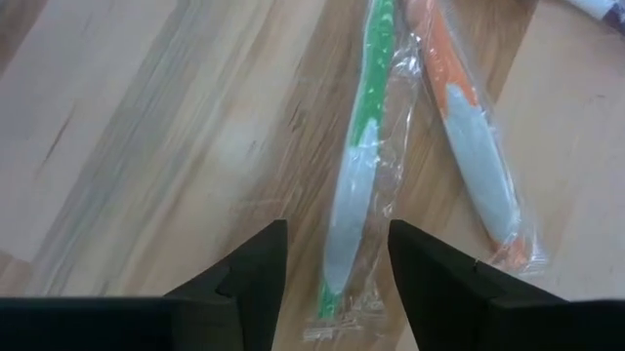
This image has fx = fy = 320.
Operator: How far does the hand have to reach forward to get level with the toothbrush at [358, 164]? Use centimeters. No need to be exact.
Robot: 1
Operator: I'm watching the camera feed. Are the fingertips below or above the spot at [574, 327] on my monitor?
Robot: above
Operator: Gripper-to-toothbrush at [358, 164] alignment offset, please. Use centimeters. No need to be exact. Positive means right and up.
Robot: [1, 2]
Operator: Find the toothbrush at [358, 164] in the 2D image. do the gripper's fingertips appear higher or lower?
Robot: lower
